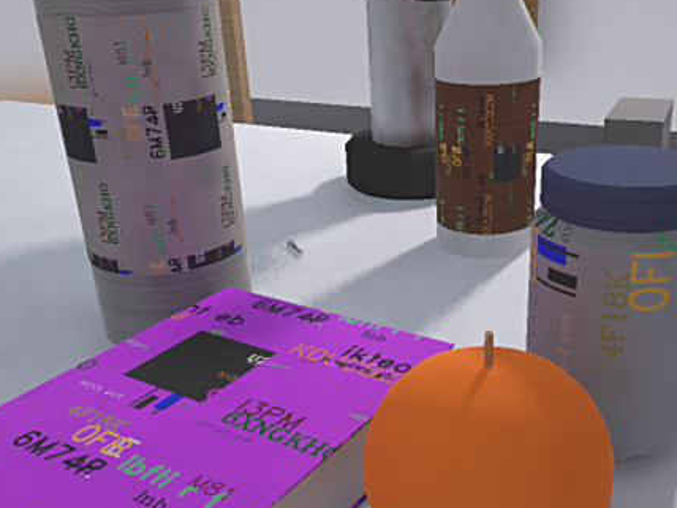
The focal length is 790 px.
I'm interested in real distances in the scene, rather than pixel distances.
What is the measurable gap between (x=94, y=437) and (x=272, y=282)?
0.652ft

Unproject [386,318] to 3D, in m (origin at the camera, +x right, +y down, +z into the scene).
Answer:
(0.025, 0.033, 0.397)

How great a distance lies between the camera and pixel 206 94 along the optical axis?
35.2 cm

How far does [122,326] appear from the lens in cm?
38.0

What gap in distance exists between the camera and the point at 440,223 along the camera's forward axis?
47.8 cm

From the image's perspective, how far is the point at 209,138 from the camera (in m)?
0.358

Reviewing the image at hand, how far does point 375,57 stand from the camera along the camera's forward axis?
572 millimetres

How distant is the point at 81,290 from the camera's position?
456mm

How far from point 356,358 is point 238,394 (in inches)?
1.87

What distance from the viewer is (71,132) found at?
0.352 m

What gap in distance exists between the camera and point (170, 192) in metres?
0.352

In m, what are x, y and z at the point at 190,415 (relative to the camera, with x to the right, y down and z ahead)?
(-0.050, 0.055, 0.269)

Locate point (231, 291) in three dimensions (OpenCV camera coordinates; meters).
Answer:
(-0.049, 0.018, 0.365)

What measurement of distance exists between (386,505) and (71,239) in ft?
1.275

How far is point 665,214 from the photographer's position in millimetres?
238

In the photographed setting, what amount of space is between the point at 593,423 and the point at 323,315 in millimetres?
151
